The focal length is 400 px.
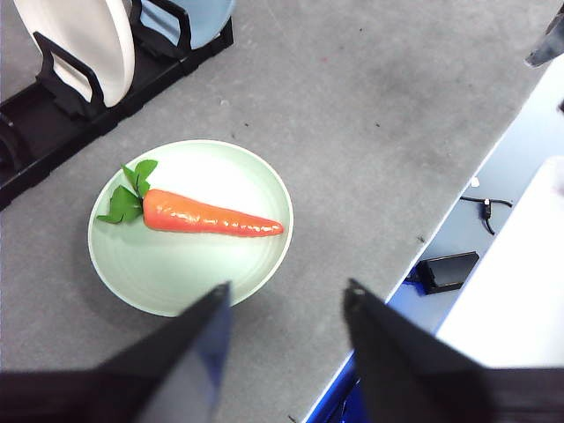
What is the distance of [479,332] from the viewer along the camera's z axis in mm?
375

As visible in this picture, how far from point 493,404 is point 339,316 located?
337 mm

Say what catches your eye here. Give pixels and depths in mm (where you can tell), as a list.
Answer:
- plate (185, 269): 398 mm
- cable (487, 211)

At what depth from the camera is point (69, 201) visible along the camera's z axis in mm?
435

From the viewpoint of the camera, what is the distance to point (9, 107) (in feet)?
1.571

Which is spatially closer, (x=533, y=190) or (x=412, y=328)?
(x=412, y=328)

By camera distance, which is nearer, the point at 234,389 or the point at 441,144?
the point at 234,389

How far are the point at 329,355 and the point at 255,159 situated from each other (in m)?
0.215

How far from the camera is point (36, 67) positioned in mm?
536

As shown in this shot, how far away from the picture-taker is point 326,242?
1.378 feet

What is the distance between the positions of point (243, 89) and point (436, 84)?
26.0cm

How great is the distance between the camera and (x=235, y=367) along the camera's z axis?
1.168ft

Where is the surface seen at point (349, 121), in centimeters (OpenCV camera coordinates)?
(7.7, -11.5, 50.4)

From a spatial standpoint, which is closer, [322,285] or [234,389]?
[234,389]

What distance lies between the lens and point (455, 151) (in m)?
0.487

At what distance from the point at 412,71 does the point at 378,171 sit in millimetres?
182

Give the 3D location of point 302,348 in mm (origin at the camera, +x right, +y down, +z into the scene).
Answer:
(13, 125, 366)

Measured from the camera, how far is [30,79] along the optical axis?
20.61 inches
